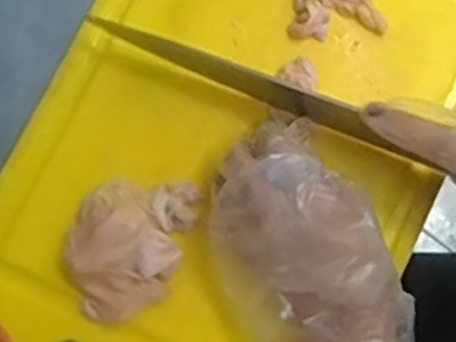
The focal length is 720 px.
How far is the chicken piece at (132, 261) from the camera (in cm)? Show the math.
Edge pixels: (119, 181), (119, 324)
True size ≈ 8.4 cm
Apparent size = 324 − 181 = 143 px
Depth = focal length × true size ÷ apparent size = 720 × 8.4 ÷ 143 = 42.3 cm
